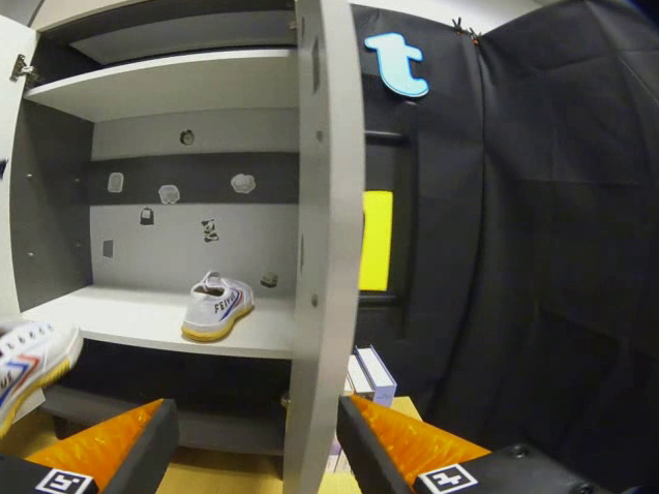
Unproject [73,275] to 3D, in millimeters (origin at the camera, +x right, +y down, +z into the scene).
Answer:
(-536, 68, 548)

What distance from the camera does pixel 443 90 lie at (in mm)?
945

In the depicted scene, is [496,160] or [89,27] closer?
[89,27]

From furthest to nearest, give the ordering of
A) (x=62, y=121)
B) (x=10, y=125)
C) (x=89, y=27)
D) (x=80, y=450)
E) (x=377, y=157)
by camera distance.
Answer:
(x=377, y=157), (x=62, y=121), (x=89, y=27), (x=10, y=125), (x=80, y=450)

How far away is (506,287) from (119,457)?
103.9 cm

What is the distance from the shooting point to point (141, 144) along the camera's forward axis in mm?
611

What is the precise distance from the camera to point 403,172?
94.8 centimetres

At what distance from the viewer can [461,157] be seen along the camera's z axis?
38.50 inches

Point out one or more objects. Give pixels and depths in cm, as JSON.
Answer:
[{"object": "shelf", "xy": [129, 314], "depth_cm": 47.1}]

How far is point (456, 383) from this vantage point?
1023 millimetres

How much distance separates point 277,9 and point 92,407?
0.874m

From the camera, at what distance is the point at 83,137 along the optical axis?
54.2 cm

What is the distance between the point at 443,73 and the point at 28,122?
1.163 metres

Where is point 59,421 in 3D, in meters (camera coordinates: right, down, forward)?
(-0.509, 0.405, 0.403)

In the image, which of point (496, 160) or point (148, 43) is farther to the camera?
point (496, 160)

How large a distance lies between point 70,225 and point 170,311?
318 mm

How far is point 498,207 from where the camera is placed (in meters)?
0.961

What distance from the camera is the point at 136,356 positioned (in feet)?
2.092
